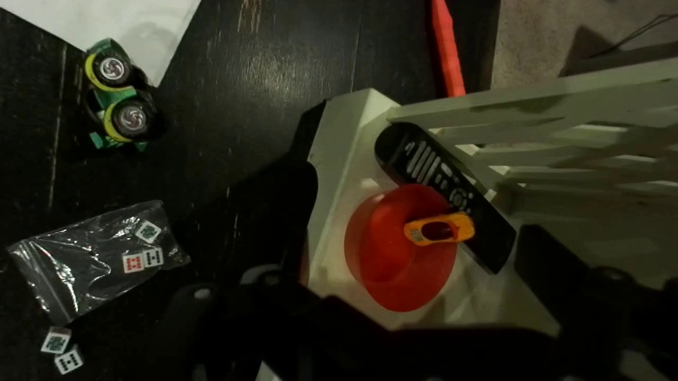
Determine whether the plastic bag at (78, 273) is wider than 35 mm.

yep

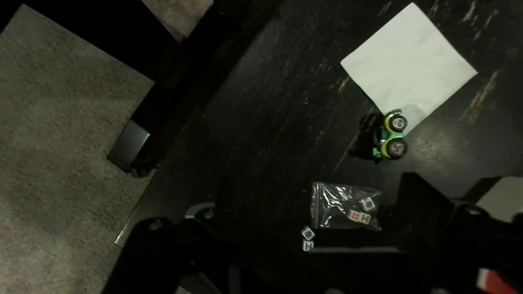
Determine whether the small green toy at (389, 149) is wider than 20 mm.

yep

